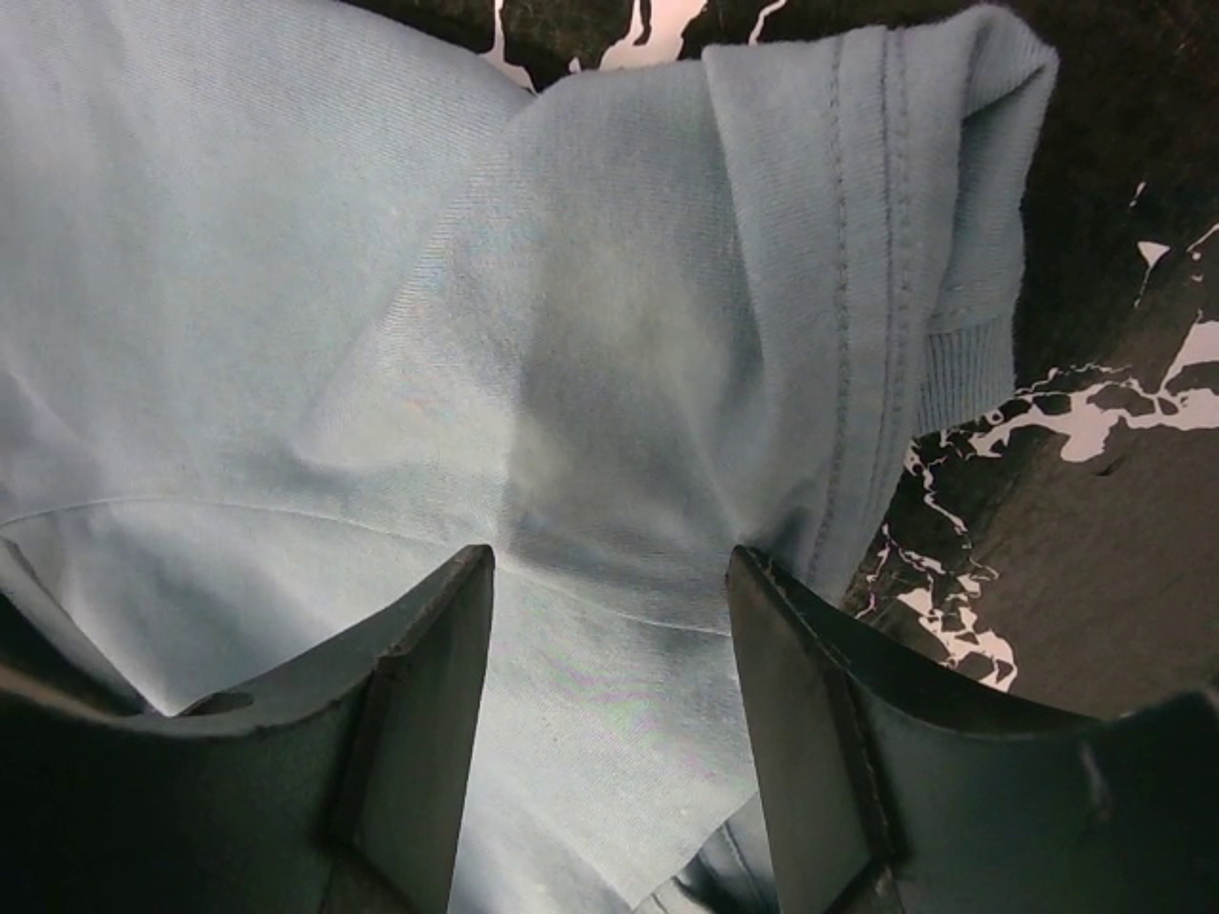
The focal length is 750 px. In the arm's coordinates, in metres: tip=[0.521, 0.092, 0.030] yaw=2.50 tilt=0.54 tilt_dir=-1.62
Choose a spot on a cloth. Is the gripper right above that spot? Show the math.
Cloth: at (357, 309)
Where the gripper would land: (609, 559)
Offset right in the image ≈ -0.053 m
Offset up in the image ≈ 0.046 m
Image right, in the arm's axes = (cos(yaw), sin(yaw)) = (cos(2.50), sin(2.50)) = (-0.801, 0.598)
Image up, in the arm's axes = (-sin(yaw), cos(yaw)) = (-0.598, -0.801)
Move = offset right × image right + offset up × image up = -0.053 × (-0.801, 0.598) + 0.046 × (-0.598, -0.801) = (0.015, -0.069) m
Target = tip + move = (0.521, 0.092) + (0.015, -0.069) = (0.536, 0.023) m
Distance to move = √(0.015² + (-0.069)²) = 0.071 m
Lined up (within 0.02 m)? 0.071 ≥ 0.02, so no
